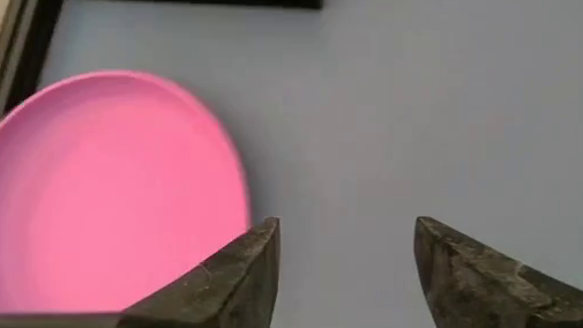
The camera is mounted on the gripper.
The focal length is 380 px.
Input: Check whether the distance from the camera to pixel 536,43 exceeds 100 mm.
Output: yes
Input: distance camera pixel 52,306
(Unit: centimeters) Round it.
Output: 24 cm
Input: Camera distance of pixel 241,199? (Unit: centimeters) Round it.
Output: 22 cm
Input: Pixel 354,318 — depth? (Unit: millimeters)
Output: 209 mm
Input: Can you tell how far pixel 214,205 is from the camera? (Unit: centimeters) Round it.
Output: 23 cm
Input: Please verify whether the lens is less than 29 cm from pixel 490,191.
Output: yes
